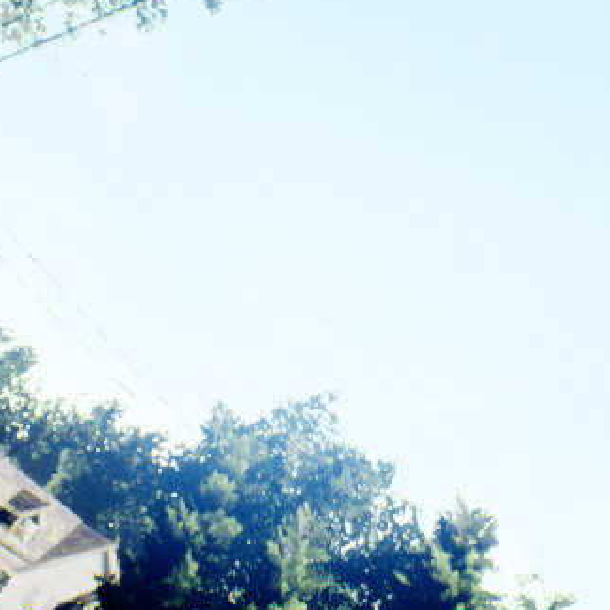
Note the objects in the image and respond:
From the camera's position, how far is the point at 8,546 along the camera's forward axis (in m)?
45.6

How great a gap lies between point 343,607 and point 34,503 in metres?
28.9

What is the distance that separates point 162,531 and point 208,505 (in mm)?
1562

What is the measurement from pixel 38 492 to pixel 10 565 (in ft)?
22.3

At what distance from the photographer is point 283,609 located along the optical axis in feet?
57.3

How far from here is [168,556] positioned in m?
20.2

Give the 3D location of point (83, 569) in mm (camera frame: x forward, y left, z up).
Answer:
(50643, 17422, -20459)

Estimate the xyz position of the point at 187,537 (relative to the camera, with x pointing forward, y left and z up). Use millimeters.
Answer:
(20009, 3681, -7158)

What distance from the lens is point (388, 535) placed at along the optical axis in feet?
70.7

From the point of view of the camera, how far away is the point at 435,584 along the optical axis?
15540mm

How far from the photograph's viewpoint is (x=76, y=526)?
54467 mm

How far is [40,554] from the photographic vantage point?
48.3 meters

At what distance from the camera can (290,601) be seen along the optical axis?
56.6 ft

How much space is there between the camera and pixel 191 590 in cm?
1989

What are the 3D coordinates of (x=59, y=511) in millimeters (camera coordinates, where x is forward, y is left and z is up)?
(53306, 20570, -16852)
